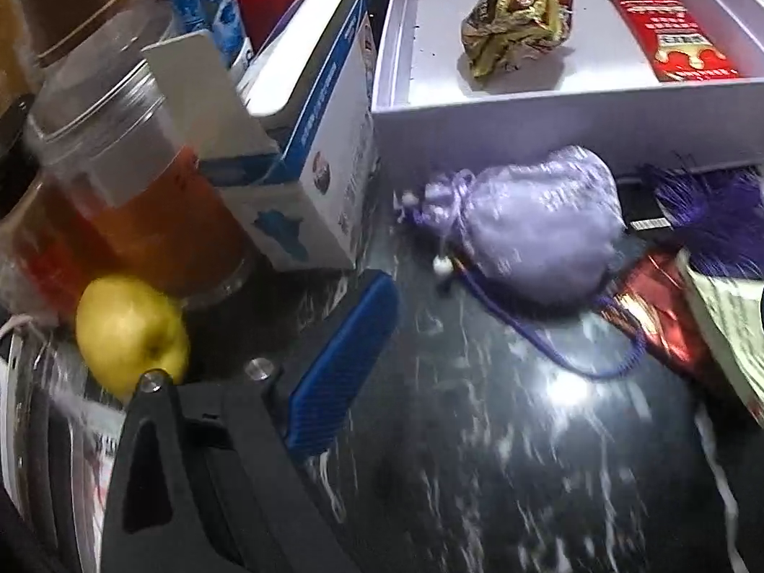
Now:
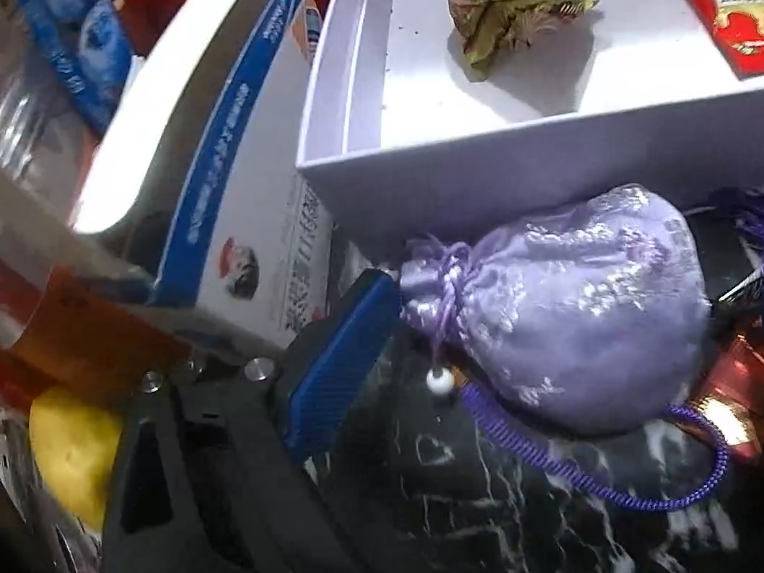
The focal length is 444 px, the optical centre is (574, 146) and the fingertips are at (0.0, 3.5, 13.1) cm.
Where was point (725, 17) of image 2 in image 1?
[665, 54]
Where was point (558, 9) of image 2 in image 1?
[538, 42]
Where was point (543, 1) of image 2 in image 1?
[528, 35]
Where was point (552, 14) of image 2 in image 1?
[534, 46]
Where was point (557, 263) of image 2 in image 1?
[527, 181]
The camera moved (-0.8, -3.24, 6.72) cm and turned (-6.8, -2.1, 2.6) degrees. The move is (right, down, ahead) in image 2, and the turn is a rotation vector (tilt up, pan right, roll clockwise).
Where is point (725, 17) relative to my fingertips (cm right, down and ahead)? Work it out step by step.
Match in image 1: (665, 54)
Lens distortion: too large to triangulate
Estimated depth ~ 20.1 cm
Right of the camera ~ 7.3 cm
Down from the camera ~ -6.2 cm
From the fingertips = (right, down, depth) - fingertips = (7.3, -6.2, 20.1) - (0.0, 3.5, 13.1) = (7.3, -9.7, 7.0) cm
Between the fingers? no
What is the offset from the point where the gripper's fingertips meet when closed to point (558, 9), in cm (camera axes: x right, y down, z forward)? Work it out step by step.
Match in image 1: (538, 42)
Lens distortion: small
With the camera's turn undone = (538, 42) rotated by (6.8, 2.1, -2.6) degrees = (547, -14)
Shift in y = -14 - 9 = -23 px
Pixels from centre = -14 - 146 = -160 px
Depth = (focal length * move down - pixels from centre * move ahead) / shift = (444 * (-3.24) - (-160) * 6.72) / (-23) = (-1438.56 - (-1075.2)) / (-23) = -363.36 / (-23) = 15.8 cm
Right of the camera ~ -0.6 cm
Down from the camera ~ -5.0 cm
From the fingertips = (right, down, depth) - fingertips = (-0.6, -5.0, 15.8) - (0.0, 3.5, 13.1) = (-0.6, -8.5, 2.7) cm
Between the fingers? no
